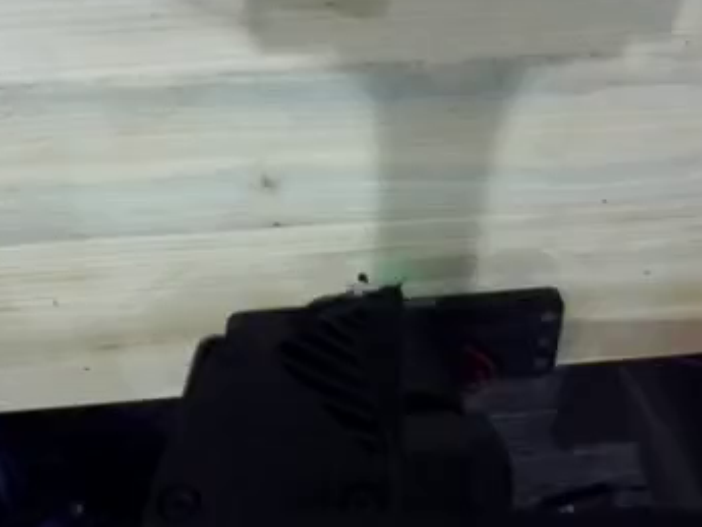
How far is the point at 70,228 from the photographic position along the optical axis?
15.78 inches

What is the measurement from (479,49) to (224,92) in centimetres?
12.1

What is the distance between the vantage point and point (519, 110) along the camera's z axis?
0.363 m

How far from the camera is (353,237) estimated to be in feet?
1.347

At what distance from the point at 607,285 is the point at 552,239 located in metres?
0.056

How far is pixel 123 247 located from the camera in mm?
410

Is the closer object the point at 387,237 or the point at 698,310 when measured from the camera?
the point at 387,237

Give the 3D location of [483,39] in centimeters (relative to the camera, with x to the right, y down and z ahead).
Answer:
(6.2, -10.4, 33.9)

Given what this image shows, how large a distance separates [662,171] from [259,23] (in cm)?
22.5

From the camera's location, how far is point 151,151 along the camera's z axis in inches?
14.65

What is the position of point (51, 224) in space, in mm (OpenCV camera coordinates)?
(-155, -20, 399)

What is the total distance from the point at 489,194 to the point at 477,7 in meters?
0.104

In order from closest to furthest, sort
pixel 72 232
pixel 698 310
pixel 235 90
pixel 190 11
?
pixel 190 11 < pixel 235 90 < pixel 72 232 < pixel 698 310

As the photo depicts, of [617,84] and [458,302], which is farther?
[458,302]

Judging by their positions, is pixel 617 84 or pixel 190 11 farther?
pixel 617 84

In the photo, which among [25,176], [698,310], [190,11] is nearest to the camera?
[190,11]

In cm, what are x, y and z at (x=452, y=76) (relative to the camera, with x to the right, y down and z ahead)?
(4.9, -9.0, 35.0)

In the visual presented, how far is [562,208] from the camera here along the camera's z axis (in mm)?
403

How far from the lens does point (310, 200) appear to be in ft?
1.294

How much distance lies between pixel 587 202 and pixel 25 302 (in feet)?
1.049

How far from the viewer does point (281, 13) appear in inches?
12.94

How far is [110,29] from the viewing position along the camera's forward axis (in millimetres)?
332

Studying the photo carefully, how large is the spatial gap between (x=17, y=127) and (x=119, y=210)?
0.203 feet
